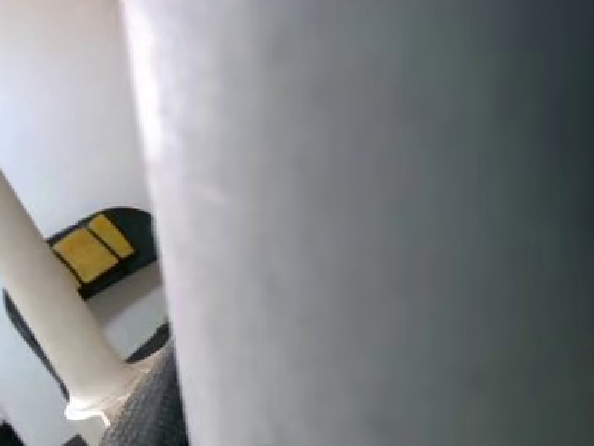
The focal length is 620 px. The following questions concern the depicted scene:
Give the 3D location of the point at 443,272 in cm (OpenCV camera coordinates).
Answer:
(1.2, 0.4, 5.0)

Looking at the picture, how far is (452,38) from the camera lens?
4.4cm

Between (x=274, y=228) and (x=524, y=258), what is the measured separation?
2.1 centimetres

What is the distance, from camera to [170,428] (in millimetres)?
69

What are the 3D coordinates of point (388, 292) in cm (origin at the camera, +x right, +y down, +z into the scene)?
(0.8, 0.6, 5.2)

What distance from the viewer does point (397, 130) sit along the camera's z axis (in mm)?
47

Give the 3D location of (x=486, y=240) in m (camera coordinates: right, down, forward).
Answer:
(0.015, 0.001, 0.049)

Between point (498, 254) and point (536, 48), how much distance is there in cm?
1.6

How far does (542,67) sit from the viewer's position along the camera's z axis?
0.044 m

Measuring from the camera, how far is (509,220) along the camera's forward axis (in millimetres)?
48

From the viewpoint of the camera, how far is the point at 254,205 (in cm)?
5.4

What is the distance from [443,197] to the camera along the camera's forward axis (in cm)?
4.8

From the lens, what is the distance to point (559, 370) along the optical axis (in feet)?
0.173

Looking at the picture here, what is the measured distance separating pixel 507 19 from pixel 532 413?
34 mm

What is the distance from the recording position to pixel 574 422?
0.055m

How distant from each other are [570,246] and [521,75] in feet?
0.047
